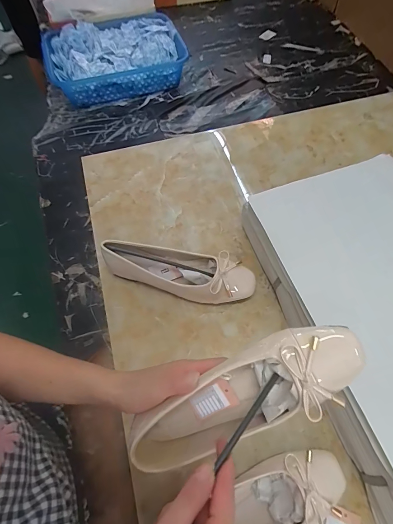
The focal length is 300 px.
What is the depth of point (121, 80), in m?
0.731
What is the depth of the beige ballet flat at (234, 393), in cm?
29.7
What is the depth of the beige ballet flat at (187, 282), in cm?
48.9
